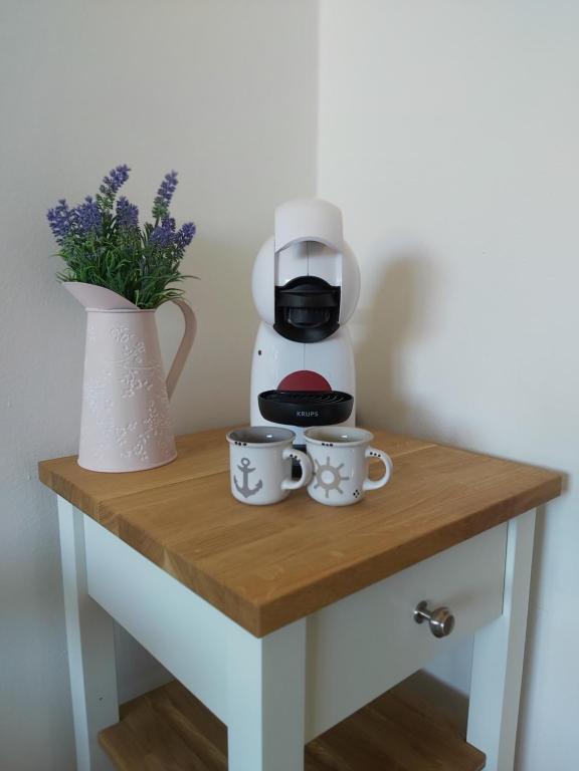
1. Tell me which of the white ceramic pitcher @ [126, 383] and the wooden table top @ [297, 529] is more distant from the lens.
white ceramic pitcher
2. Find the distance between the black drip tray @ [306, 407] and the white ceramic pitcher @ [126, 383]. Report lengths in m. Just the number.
0.198
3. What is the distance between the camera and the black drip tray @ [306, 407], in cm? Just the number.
78.0
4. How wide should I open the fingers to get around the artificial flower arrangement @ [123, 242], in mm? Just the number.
164
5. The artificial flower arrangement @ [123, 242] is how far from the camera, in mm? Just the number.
783
